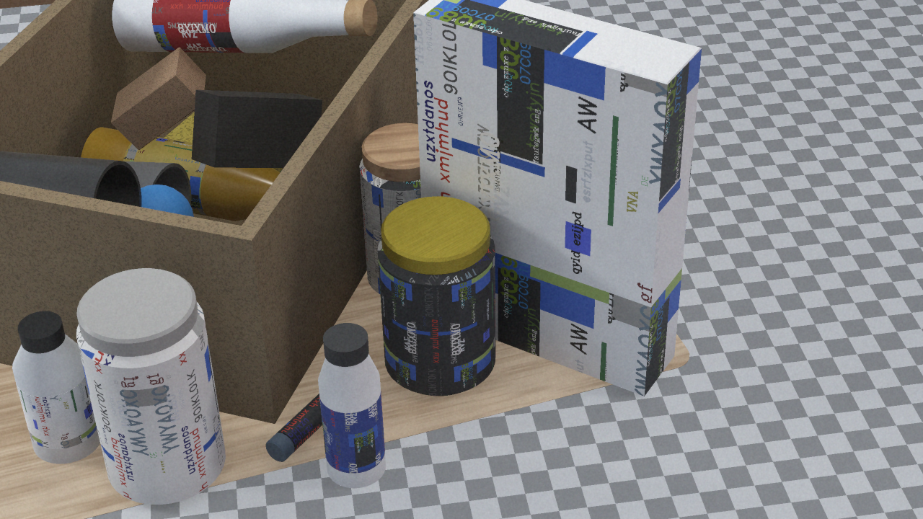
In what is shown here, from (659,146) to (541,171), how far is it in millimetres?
101

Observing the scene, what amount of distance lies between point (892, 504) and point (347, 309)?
447 mm

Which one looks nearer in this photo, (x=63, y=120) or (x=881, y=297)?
(x=881, y=297)

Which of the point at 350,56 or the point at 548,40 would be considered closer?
the point at 548,40

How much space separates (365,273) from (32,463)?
1.031ft

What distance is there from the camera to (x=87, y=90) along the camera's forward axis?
1.354 metres

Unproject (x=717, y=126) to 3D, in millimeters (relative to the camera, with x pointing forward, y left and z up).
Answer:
(1441, -241, 125)

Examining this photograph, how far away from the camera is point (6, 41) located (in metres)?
1.592

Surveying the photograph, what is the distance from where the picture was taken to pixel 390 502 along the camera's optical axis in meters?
1.070

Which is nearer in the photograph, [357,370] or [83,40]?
[357,370]

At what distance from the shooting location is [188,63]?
4.326ft

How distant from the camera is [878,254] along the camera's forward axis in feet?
4.207

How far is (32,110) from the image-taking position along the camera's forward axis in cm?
127.4

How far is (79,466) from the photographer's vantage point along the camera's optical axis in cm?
110.3

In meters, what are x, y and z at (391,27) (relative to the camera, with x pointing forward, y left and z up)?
(1.255, 0.058, 0.190)

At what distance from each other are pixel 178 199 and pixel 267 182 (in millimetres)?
121

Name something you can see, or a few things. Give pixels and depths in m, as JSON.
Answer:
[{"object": "jar", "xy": [151, 385], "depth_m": 0.997}, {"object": "box", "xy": [158, 99], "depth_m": 1.289}]

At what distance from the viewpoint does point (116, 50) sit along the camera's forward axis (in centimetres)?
139.0
